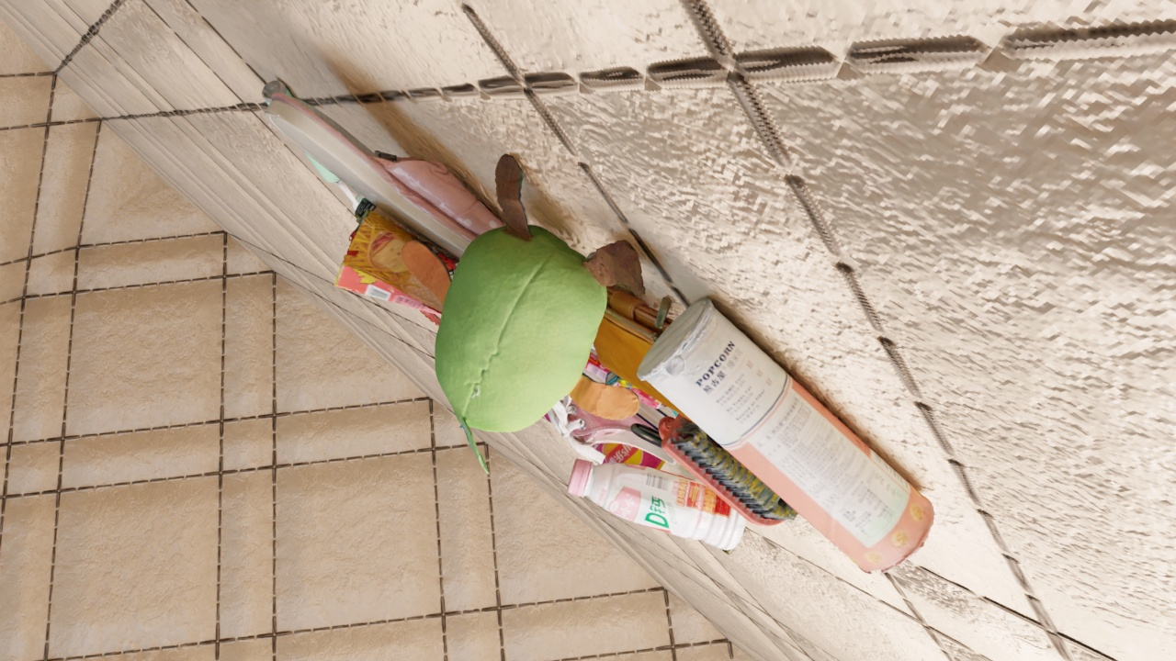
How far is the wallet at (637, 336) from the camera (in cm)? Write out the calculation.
Edges: (665, 297), (682, 417)
Actual size parallel to the image plane ≈ 9.7 cm
Size in pixels = √((682 − 665)² + (417 − 297)²) = 121 px
Focal length ≈ 840 px
Depth = focal length × actual size ÷ size in pixels = 840 × 9.7 ÷ 121 = 67.3 cm
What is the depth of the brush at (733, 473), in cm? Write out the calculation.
Edges: (661, 419), (782, 522)
Actual size parallel to the image plane ≈ 14.3 cm
Size in pixels = √((782 − 661)² + (522 − 419)²) = 159 px
Depth = focal length × actual size ÷ size in pixels = 840 × 14.3 ÷ 159 = 75.5 cm
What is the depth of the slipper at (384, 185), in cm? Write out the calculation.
Edges: (267, 100), (474, 239)
Actual size parallel to the image plane ≈ 21.5 cm
Size in pixels = √((474 − 267)² + (239 − 100)²) = 249 px
Depth = focal length × actual size ÷ size in pixels = 840 × 21.5 ÷ 249 = 72.5 cm
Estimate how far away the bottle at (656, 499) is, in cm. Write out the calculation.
Edges: (571, 472), (745, 526)
Actual size parallel to the image plane ≈ 20.4 cm
Size in pixels = √((745 − 571)² + (526 − 472)²) = 182 px
Depth = focal length × actual size ÷ size in pixels = 840 × 20.4 ÷ 182 = 94.2 cm
